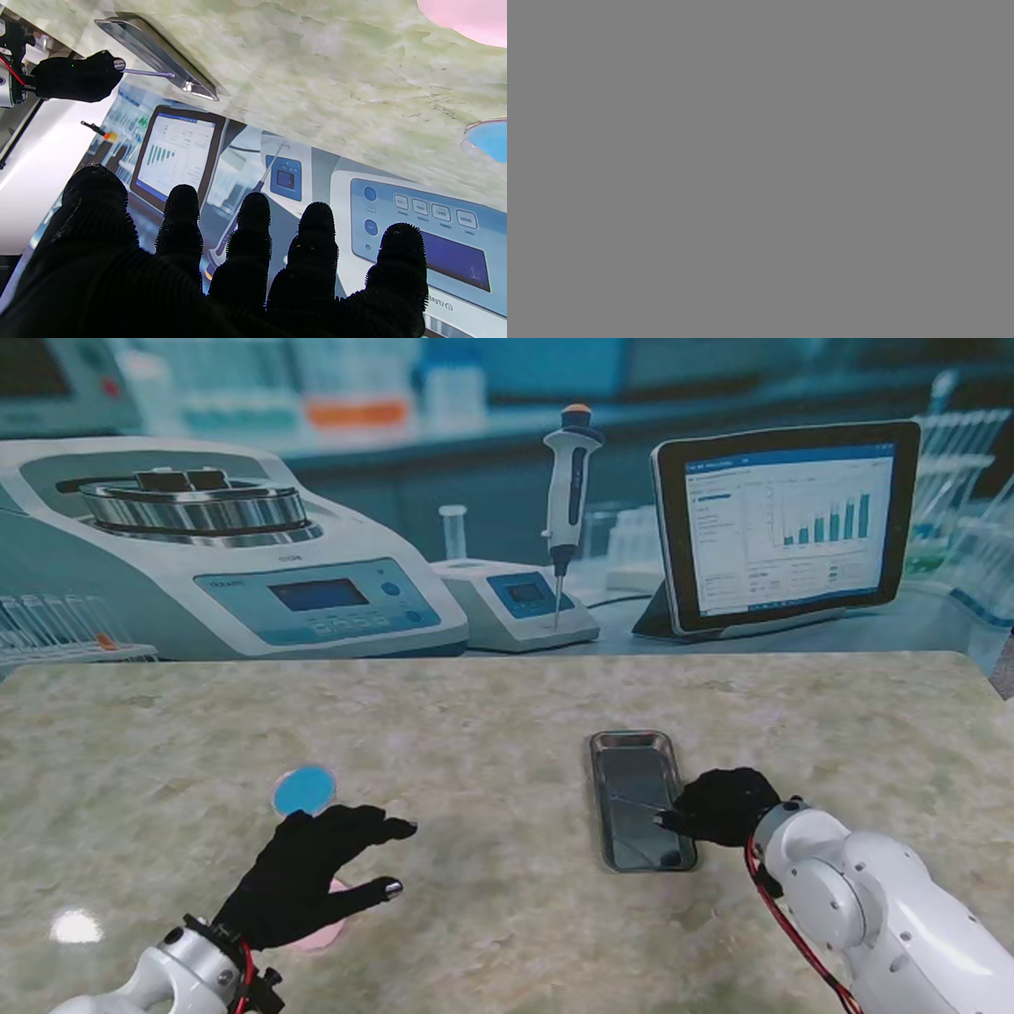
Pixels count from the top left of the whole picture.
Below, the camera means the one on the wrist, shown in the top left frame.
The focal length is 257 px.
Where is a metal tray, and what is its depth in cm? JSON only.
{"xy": [155, 51], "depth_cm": 38.0}
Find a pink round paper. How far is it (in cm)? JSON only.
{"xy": [479, 19], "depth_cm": 12.8}
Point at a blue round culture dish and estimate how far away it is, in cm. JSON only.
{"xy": [503, 141], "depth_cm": 21.1}
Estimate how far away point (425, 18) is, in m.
0.149
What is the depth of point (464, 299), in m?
0.424
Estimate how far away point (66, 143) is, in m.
1.549
